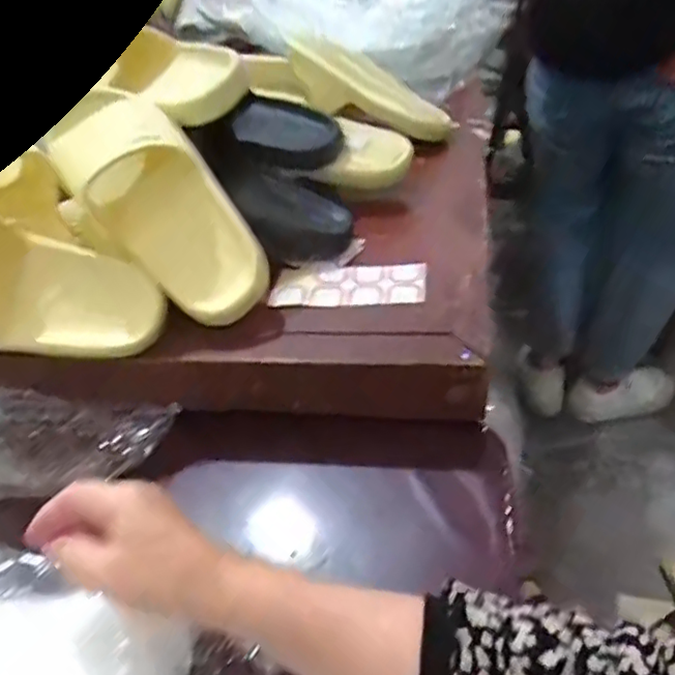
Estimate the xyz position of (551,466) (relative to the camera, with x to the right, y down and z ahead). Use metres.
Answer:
(0.472, 0.285, 1.388)

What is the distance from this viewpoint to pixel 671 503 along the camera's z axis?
1368 mm

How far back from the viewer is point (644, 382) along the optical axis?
58.48 inches

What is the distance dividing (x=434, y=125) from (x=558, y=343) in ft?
4.038

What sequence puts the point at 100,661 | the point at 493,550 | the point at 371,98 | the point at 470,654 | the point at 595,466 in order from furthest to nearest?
the point at 595,466 > the point at 371,98 > the point at 493,550 > the point at 100,661 > the point at 470,654

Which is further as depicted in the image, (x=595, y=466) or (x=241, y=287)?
(x=595, y=466)

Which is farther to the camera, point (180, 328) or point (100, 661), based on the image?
point (180, 328)

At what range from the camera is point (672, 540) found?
1.338m

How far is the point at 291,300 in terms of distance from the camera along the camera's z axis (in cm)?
56.0

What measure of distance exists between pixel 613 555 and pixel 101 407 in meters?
1.199

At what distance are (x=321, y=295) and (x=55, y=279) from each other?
21.8 centimetres

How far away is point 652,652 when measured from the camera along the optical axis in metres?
0.292

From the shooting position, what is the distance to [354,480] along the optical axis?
0.498 metres

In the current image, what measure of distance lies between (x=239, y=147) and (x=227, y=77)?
85 mm

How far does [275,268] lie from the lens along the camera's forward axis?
58.9cm

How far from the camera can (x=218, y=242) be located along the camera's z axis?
1.761 feet

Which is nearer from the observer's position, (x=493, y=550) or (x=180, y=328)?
(x=493, y=550)

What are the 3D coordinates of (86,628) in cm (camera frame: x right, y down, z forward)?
(-16.5, 19.1, 41.3)

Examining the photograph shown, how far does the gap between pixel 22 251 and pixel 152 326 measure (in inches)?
4.47

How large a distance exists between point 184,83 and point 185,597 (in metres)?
0.446

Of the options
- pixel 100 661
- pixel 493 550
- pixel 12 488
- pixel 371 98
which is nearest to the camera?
pixel 100 661

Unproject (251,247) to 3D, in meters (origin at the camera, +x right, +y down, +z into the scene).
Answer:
(-0.073, -0.076, 0.533)

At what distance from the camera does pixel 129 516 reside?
1.156 feet
